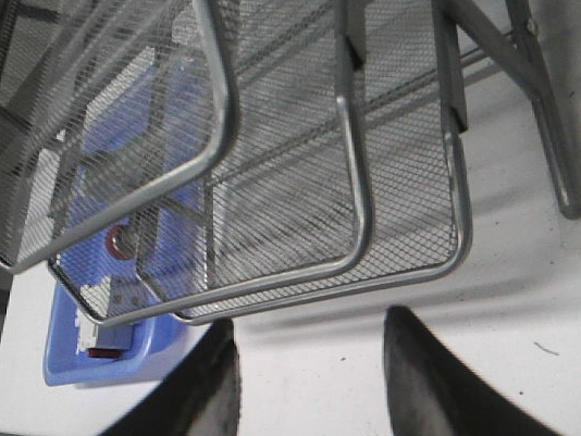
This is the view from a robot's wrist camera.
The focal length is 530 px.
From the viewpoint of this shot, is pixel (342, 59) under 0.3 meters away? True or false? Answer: true
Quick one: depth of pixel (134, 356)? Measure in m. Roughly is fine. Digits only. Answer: 0.50
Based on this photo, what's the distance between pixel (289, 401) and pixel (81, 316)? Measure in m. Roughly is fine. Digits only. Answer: 0.30
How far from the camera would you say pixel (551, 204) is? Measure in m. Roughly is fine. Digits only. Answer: 0.24
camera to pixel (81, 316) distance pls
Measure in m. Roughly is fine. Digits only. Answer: 0.55
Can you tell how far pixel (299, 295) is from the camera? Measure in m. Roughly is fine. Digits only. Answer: 0.28
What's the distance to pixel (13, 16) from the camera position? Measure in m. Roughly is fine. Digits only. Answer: 0.37
